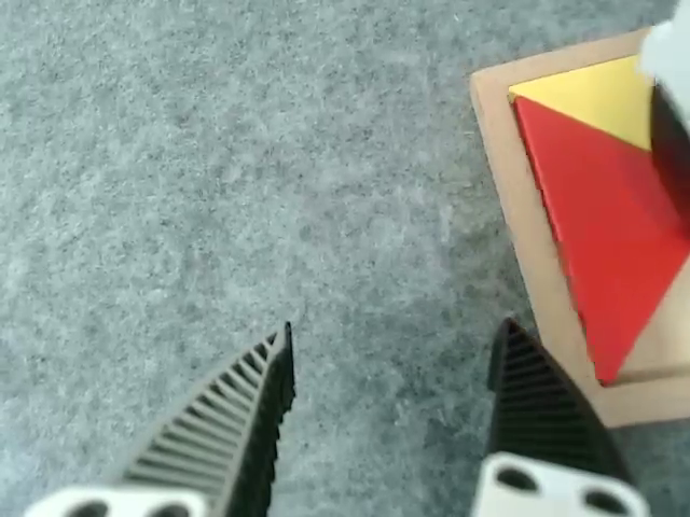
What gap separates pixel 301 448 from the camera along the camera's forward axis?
0.144m

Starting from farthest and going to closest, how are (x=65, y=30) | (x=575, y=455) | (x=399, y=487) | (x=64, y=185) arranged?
(x=65, y=30) > (x=64, y=185) > (x=399, y=487) > (x=575, y=455)

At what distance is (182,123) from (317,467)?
136 mm

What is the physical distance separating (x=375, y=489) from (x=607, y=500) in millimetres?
80

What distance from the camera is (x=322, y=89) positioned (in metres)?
0.182

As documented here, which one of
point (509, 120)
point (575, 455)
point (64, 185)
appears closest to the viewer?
point (575, 455)

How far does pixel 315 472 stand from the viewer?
5.54 inches

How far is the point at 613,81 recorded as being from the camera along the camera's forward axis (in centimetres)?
15.3

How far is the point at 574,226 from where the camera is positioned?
0.469 feet

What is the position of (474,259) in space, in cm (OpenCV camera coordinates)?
(4.0, -0.1, 15.0)

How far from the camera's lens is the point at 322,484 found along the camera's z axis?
0.457 ft

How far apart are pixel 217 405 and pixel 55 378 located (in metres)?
0.106

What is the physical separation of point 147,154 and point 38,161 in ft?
0.168

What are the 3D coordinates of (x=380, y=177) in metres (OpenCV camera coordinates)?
(0.013, -0.029, 0.165)

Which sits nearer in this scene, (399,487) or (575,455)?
(575,455)

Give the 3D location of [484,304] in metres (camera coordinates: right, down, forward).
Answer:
(0.042, 0.013, 0.145)

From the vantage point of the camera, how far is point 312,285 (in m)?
0.159

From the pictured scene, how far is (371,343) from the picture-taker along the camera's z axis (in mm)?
149

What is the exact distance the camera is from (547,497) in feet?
0.216

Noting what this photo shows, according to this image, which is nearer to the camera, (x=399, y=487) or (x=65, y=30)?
(x=399, y=487)

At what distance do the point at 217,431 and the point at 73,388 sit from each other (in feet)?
0.343

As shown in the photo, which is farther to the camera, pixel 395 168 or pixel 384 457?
pixel 395 168

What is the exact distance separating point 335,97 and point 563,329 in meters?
0.111
